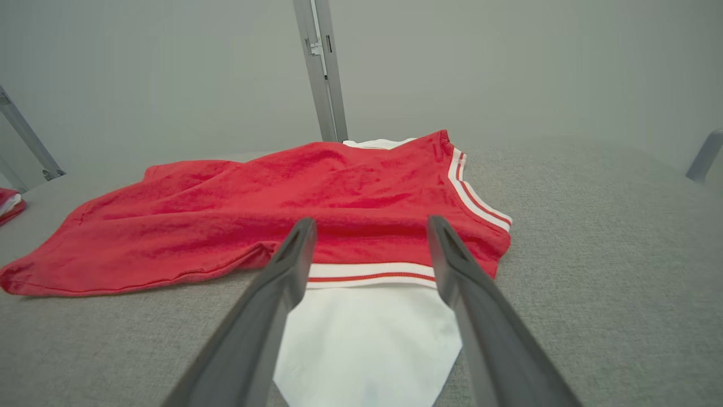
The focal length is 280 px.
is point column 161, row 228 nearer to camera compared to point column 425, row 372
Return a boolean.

False

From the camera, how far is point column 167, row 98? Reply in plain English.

Seen from the camera, point column 167, row 98 lies at a depth of 765mm.

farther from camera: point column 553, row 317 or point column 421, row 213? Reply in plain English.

Between point column 553, row 317 and point column 421, row 213, the object deeper in the scene is point column 421, row 213.

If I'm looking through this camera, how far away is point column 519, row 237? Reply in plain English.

The camera's distance to point column 519, row 237 comes out to 237mm.

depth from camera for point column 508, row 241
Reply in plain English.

The depth of point column 508, row 241 is 211mm.

